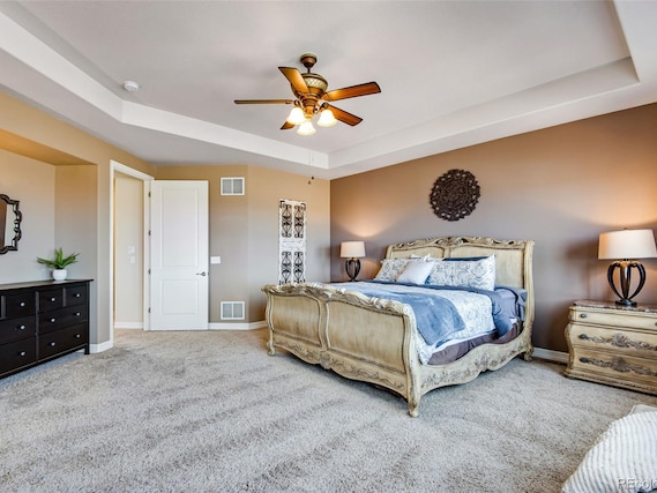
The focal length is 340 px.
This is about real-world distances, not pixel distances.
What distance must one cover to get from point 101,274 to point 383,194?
425cm

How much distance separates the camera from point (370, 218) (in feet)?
19.6

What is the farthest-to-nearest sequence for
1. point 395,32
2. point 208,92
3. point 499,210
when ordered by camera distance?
point 499,210 → point 208,92 → point 395,32

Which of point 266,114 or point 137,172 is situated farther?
point 137,172

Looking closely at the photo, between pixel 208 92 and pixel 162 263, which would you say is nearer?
pixel 208 92

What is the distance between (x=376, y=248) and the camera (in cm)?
586

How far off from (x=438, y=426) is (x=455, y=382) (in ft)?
1.98

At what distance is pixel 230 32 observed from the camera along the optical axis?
2.60 metres

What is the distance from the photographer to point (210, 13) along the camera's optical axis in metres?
2.39

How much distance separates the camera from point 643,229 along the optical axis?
3342mm

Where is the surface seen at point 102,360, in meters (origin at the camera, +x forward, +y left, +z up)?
(3.80, 2.56, -1.29)

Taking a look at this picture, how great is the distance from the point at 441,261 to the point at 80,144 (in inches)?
177

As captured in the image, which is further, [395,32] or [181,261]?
[181,261]

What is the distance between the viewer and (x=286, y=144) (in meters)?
5.31

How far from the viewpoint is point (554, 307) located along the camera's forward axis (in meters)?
3.91

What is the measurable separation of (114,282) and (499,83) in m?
6.06

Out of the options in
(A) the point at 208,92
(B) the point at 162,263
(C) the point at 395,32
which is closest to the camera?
(C) the point at 395,32

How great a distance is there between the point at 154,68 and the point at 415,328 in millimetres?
3212

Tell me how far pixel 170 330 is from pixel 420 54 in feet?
16.2

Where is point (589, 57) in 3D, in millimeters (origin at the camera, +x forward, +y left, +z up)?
(2987, -2250, 1634)

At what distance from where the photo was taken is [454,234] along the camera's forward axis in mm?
4777

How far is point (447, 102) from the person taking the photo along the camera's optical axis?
3.87 m

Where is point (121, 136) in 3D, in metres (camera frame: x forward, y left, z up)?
(4.14, 2.54, 1.35)
